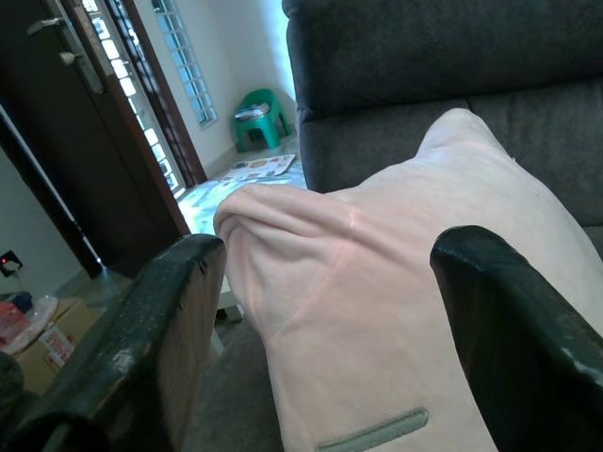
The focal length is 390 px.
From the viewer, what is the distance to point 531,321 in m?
0.062

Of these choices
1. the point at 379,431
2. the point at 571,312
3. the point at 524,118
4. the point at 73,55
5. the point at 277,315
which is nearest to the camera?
the point at 571,312

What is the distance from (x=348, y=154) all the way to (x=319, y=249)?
0.365 meters

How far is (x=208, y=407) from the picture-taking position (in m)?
0.391

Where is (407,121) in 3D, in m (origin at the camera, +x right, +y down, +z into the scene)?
(0.157, -0.153, 0.582)

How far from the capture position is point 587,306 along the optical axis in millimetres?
312

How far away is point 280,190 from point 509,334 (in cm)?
24.6

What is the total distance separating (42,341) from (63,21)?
0.792 meters

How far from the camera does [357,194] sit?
0.318 metres

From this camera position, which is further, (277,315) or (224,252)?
(277,315)

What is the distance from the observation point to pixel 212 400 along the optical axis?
0.398 meters

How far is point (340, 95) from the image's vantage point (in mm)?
610

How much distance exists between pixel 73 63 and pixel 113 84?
13.5 centimetres

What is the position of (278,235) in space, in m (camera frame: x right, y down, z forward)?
(-0.020, 0.012, 0.290)

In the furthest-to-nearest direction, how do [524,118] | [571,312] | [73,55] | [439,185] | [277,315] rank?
[73,55] → [524,118] → [439,185] → [277,315] → [571,312]

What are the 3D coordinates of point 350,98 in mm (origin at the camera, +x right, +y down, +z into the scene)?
(72, -195, 606)

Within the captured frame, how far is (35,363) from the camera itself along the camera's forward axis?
0.859 m

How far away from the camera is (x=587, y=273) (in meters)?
0.341

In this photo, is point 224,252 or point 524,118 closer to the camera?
point 224,252

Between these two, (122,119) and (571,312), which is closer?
(571,312)

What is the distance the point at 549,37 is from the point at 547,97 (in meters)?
0.077

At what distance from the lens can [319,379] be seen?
25.7 cm

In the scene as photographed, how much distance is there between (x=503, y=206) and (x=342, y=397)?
0.218 meters
